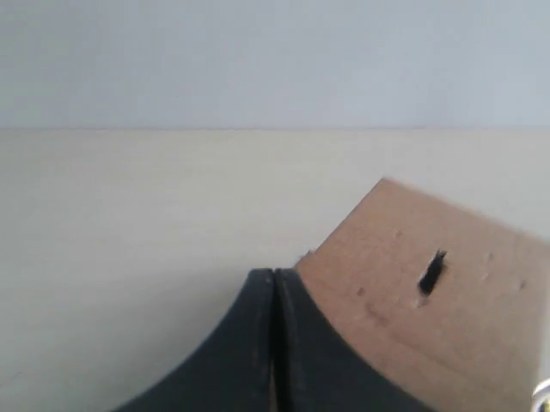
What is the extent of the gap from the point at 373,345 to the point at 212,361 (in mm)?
154

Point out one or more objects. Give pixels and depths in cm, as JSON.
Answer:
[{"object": "box", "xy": [447, 336], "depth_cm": 21.6}]

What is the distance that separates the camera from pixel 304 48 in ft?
2.029

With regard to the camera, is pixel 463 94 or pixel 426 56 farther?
pixel 463 94

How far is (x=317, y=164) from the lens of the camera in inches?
23.66

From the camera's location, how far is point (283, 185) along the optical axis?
0.545 meters

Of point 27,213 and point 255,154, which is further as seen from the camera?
point 255,154

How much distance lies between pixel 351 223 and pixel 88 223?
0.962 ft

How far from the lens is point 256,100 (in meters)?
0.652

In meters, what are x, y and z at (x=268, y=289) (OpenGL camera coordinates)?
(-0.001, -0.024, -0.100)

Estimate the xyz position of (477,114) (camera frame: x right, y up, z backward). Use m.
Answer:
(0.349, 0.124, -0.730)

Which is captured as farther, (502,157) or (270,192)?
(502,157)

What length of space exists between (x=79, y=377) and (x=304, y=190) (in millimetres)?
324

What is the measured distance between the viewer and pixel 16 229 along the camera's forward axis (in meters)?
0.431

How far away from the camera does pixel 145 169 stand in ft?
1.809

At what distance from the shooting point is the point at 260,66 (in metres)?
0.623

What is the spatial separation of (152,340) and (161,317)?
0.023 meters

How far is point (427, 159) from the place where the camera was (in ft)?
2.098
